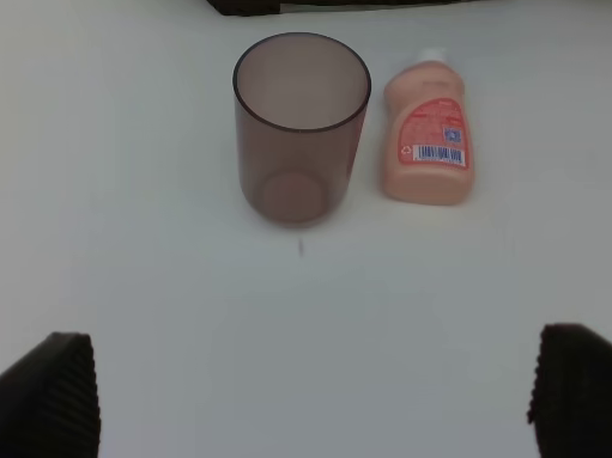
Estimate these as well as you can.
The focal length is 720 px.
Suppose a calibration error shifted a marker from the pink bottle @ (428,168) to the mauve cup. In which direction is the shift, right or left?
=> Left
If the pink bottle @ (428,168) were turned to face toward the mauve cup, which way would it face in the image, right or left?
=> Left
Reading the photo as a north-up map, which of the mauve cup or the pink bottle @ (428,168) would you reach first when walking in from its southern edge?
=> The pink bottle
